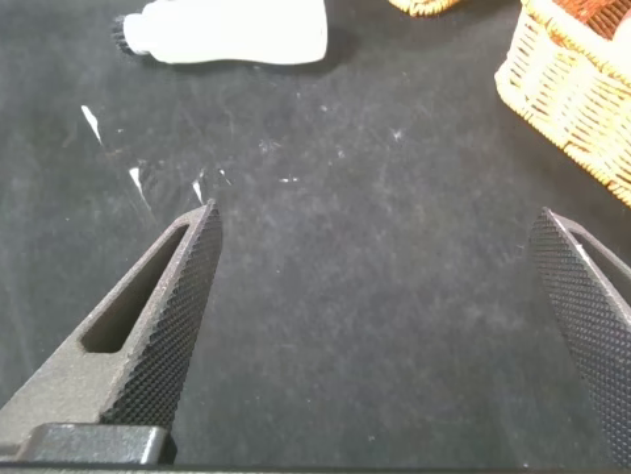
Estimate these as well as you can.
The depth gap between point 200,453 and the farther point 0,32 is 0.156m.
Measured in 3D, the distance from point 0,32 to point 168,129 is 0.193m.
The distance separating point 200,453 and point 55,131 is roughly 0.243m.
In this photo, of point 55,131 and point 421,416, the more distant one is point 55,131.
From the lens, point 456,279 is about 0.222m away.
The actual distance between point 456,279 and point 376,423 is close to 0.083m.
